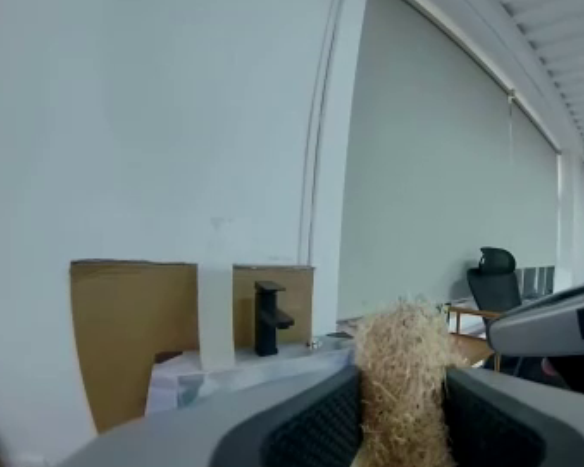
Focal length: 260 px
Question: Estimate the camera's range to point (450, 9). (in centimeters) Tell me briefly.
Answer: Maybe 120.5 centimetres.

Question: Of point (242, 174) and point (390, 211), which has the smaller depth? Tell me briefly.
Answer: Going with point (242, 174).

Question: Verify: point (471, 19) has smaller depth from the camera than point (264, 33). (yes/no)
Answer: no

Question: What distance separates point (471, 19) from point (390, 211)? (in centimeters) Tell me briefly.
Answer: Approximately 161.8 centimetres.

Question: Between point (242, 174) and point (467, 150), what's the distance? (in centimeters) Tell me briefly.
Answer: About 148.3 centimetres.

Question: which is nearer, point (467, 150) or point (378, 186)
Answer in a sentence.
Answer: The closer one is point (378, 186).

